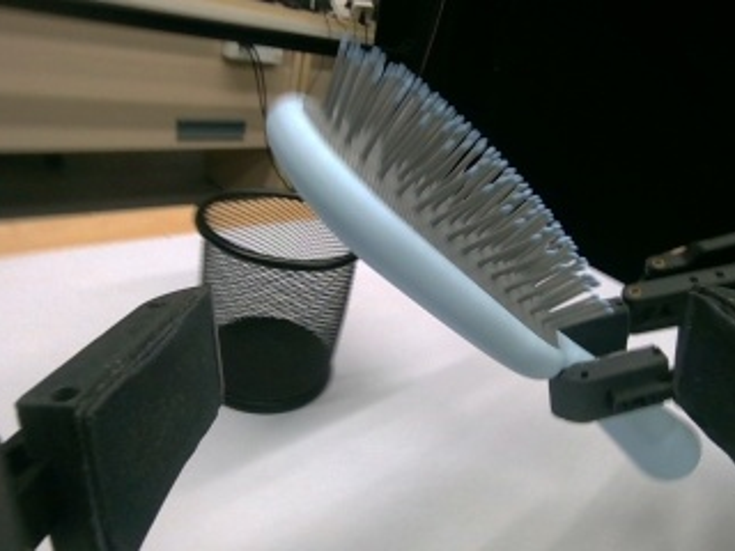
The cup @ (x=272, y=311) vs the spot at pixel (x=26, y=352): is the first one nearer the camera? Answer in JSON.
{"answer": true}
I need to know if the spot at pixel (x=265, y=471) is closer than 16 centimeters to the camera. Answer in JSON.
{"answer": false}
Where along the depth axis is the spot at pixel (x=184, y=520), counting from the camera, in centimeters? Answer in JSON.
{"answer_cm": 21.5}
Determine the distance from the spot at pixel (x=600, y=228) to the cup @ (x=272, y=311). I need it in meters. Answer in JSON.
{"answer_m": 1.237}
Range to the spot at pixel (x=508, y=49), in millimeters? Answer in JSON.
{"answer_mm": 1417}
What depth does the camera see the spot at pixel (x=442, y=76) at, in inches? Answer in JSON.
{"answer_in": 57.1}
